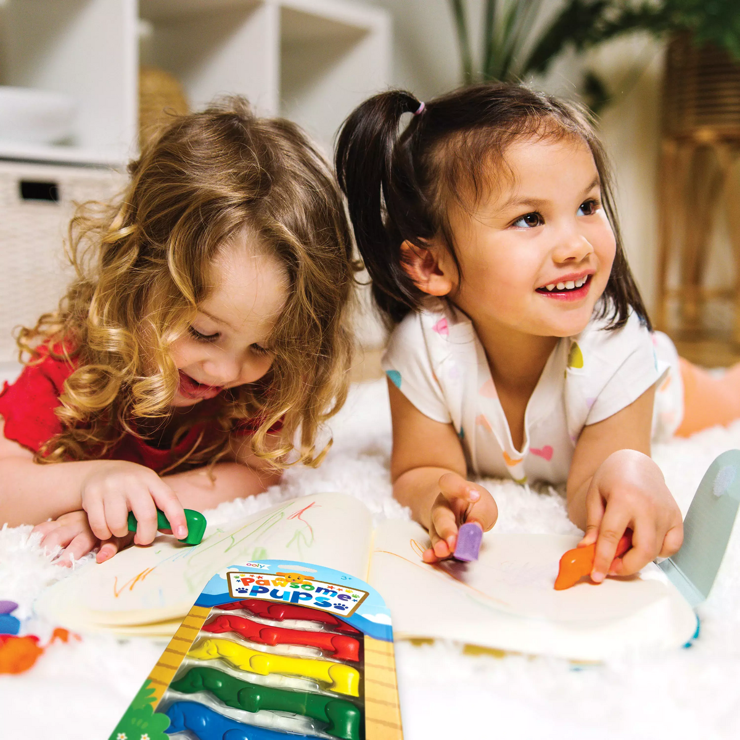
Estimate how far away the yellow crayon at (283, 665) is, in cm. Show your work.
Edge pixels: (198, 645), (359, 683)
True span: about 9.4 cm
Span in pixels = sqrt((359 - 198)^2 + (683 - 645)^2) = 165 px
Focal length: about 720 px
Depth = focal length * true span / span in pixels = 720 * 9.4 / 165 = 41.0 cm
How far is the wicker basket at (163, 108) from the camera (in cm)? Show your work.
Edge pixels: (143, 67), (143, 151)
True span: about 16.9 cm
Span in pixels = 151 - 67 = 84 px
Depth = focal length * true span / span in pixels = 720 * 16.9 / 84 = 144.9 cm
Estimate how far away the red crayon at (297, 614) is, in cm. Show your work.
Edge pixels: (219, 605), (359, 631)
True span: about 9.0 cm
Span in pixels = sqrt((359 - 219)^2 + (631 - 605)^2) = 142 px
Depth = focal length * true span / span in pixels = 720 * 9.0 / 142 = 45.6 cm
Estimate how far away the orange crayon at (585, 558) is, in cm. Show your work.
Edge pixels: (556, 577), (632, 532)
True span: about 6.2 cm
Span in pixels = sqrt((632 - 556)^2 + (577 - 532)^2) = 88 px
Depth = focal length * true span / span in pixels = 720 * 6.2 / 88 = 50.7 cm
